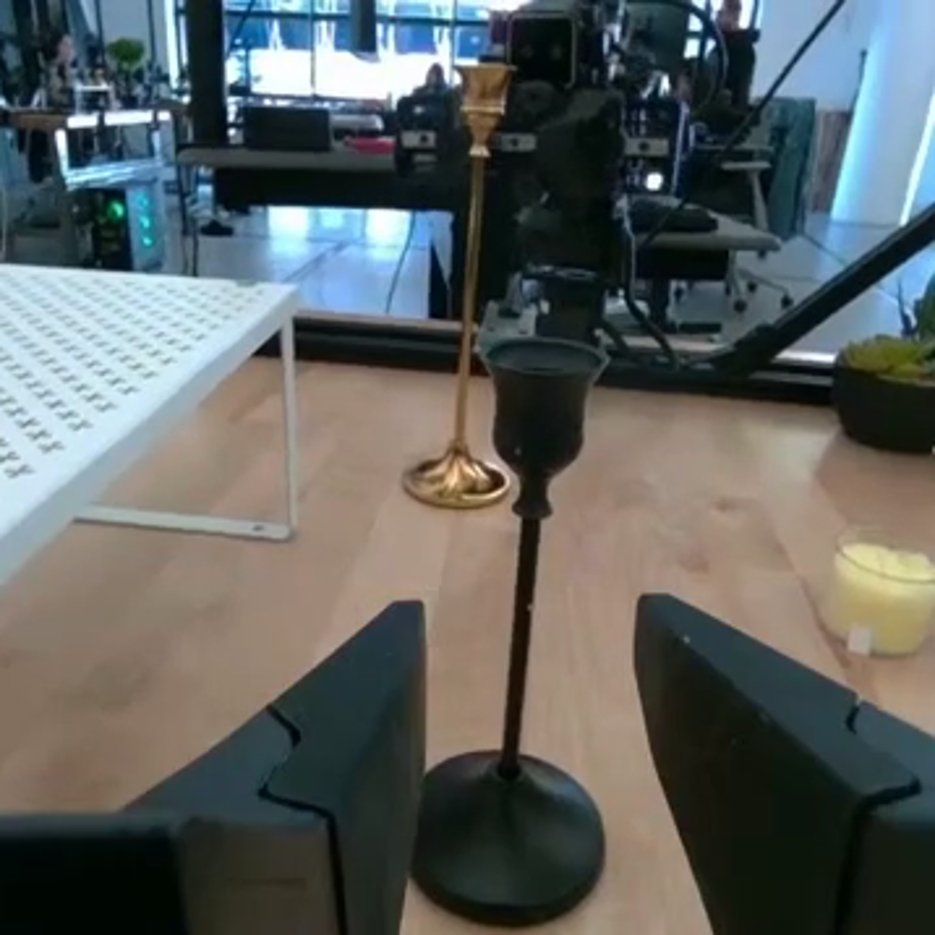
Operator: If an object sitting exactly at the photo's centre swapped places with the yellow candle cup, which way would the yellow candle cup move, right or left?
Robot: left
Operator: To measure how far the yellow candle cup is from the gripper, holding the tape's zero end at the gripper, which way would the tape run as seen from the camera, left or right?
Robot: right
